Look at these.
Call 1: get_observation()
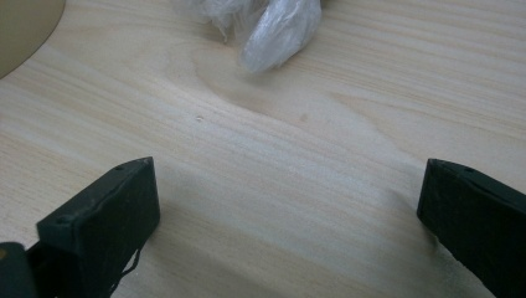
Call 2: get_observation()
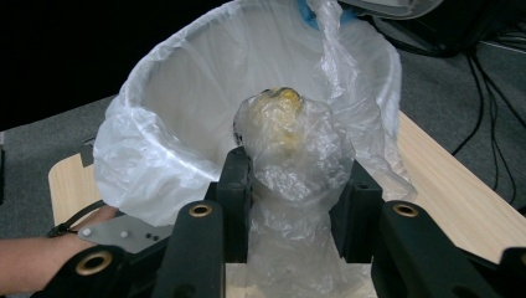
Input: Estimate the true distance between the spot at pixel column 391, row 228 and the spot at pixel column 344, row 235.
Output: 1.8cm
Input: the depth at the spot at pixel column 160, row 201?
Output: 18.2cm
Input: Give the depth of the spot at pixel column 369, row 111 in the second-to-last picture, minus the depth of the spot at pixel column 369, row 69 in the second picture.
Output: -12.1cm
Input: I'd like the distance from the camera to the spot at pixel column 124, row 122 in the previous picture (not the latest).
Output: 11.5cm
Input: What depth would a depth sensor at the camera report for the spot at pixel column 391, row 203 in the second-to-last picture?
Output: 9.8cm
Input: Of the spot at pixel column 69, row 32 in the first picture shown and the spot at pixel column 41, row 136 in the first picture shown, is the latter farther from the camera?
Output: No
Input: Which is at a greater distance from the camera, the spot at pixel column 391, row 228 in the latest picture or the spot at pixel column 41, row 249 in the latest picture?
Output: The spot at pixel column 41, row 249 in the latest picture
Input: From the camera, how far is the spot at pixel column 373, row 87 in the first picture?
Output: 12.2cm
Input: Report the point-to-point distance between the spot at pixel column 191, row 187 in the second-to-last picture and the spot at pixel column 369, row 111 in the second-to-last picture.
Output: 8.0cm
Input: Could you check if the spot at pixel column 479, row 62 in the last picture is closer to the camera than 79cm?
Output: No
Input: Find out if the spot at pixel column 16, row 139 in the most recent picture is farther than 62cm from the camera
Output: Yes
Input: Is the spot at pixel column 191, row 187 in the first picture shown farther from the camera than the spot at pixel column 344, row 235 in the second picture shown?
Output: Yes
